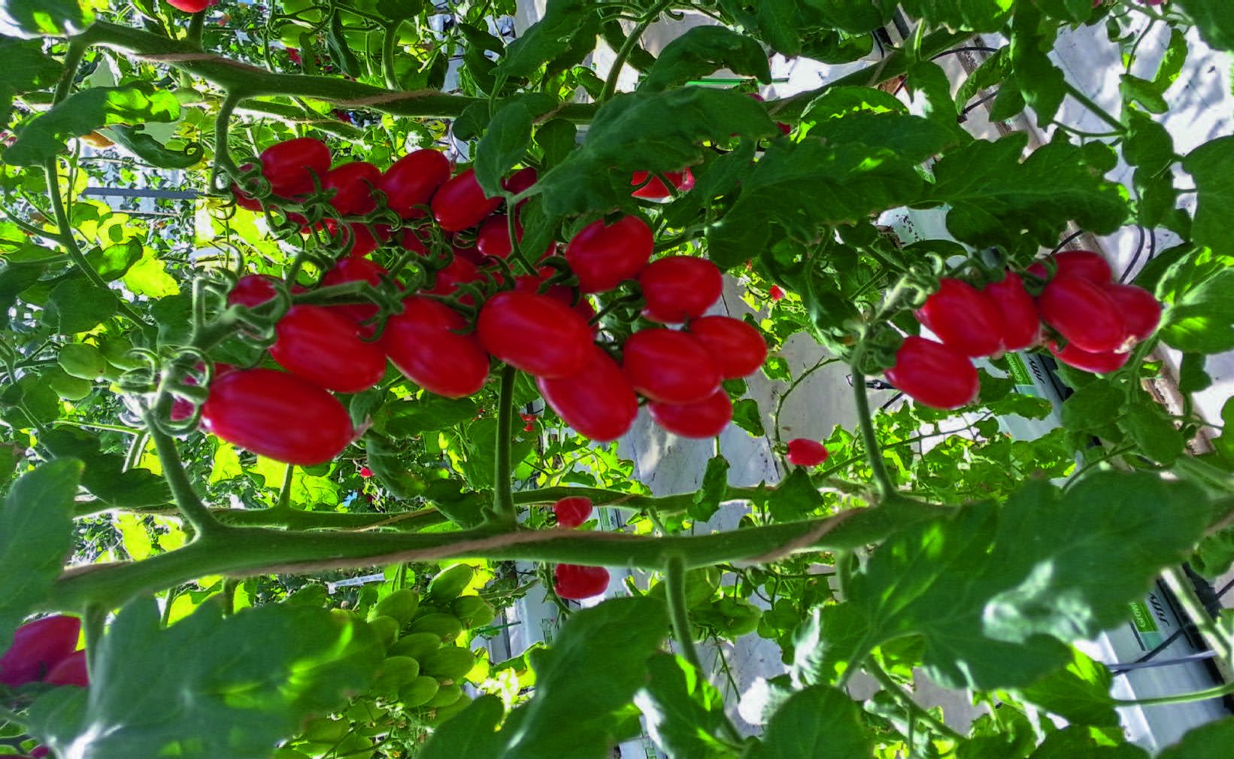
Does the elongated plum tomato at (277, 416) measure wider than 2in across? No.
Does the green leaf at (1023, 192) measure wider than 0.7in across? Yes.
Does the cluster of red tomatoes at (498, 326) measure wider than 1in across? Yes.
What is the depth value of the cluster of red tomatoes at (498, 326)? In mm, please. 261mm.
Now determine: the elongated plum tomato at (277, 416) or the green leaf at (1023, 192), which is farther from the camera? The green leaf.
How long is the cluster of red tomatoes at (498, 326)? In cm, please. 15.8cm.
